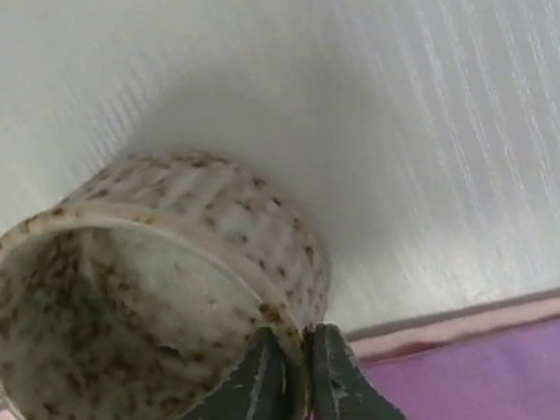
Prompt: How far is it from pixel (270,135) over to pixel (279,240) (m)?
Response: approx. 0.023 m

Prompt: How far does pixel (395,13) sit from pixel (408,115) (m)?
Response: approx. 0.020 m

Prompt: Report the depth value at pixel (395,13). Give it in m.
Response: approx. 0.134 m

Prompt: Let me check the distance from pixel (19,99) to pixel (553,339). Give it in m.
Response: approx. 0.131 m

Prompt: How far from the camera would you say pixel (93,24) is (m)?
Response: approx. 0.150 m

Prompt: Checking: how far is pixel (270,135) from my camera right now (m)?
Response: approx. 0.151 m

